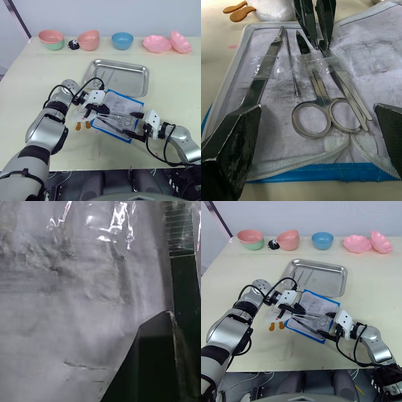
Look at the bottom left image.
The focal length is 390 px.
[request] quick q: the point at (112, 238) under 2 inches from the cam? Return a boolean.
[reply] False
[request] How far is the point at (32, 267) located from the point at (112, 238)? A rough figure will do. Write numbers in words.
[reply] One inch.
[request] How much distance separates the camera from the point at (105, 211)? A rough figure will do. Write numbers in words.
[reply] Five inches.
